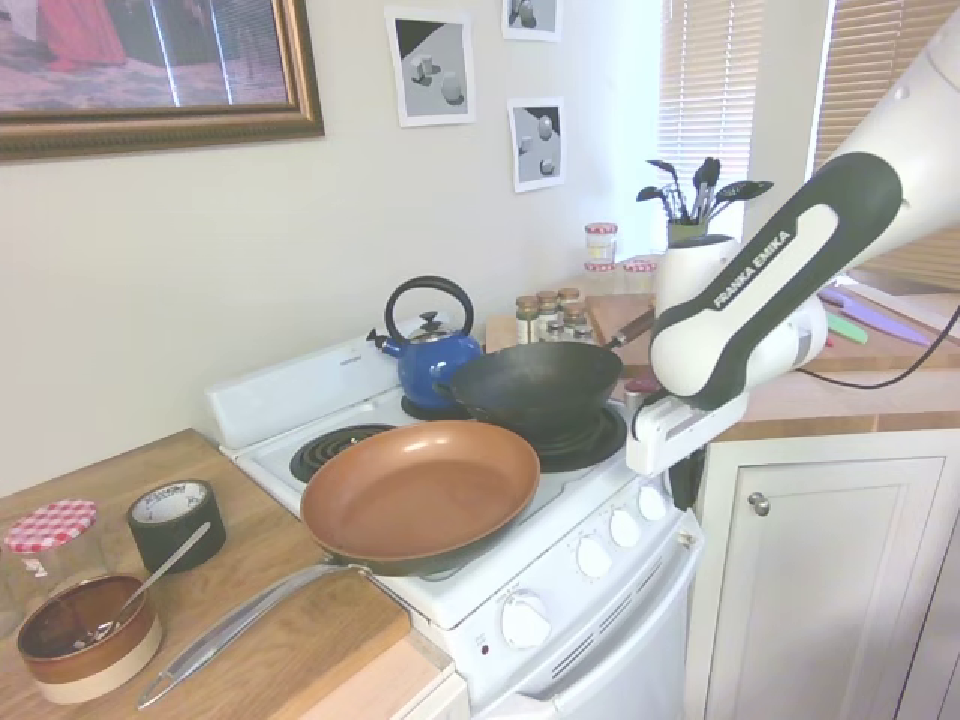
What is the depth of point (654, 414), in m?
0.649
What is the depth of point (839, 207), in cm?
40.1
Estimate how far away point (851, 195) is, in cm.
39.4
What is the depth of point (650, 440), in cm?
64.6
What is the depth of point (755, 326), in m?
0.467
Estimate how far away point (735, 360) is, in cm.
49.2
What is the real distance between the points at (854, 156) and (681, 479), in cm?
43.9
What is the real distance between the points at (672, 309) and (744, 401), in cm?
28.0
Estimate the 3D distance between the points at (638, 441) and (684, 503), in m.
0.155
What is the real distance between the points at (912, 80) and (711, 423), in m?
0.421
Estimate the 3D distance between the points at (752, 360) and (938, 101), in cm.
22.0
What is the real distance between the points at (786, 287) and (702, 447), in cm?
33.8
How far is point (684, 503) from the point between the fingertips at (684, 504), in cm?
1.8
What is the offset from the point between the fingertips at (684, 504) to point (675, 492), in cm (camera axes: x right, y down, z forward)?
-1.5, -1.8, -1.1
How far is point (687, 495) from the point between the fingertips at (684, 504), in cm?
3.0
